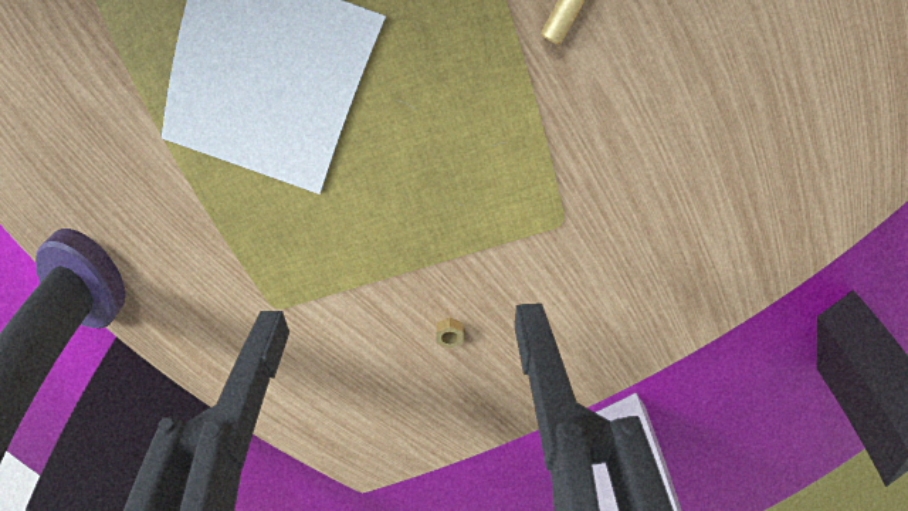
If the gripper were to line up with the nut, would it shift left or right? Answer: Right.
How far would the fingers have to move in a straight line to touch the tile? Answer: Approximately 153 millimeters.
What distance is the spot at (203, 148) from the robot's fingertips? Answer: Approximately 175 millimeters.
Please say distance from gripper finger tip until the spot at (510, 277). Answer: Approximately 163 millimeters.
